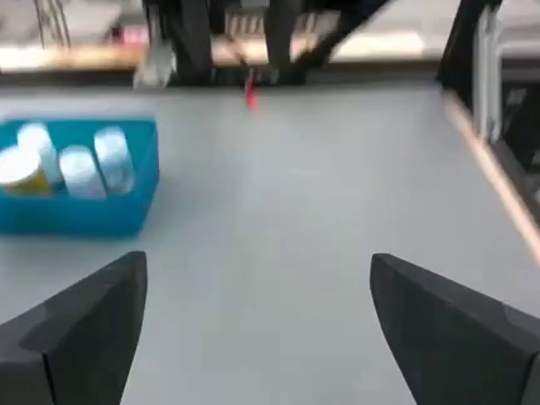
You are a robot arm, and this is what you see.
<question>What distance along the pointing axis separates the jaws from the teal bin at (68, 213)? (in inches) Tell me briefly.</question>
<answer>9.8in along the approach axis.</answer>
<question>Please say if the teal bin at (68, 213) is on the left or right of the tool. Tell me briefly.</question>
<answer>Left!</answer>
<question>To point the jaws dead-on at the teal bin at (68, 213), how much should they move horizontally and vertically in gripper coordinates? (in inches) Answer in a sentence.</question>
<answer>The gripper should go 6.0in left and 3.4in down.</answer>
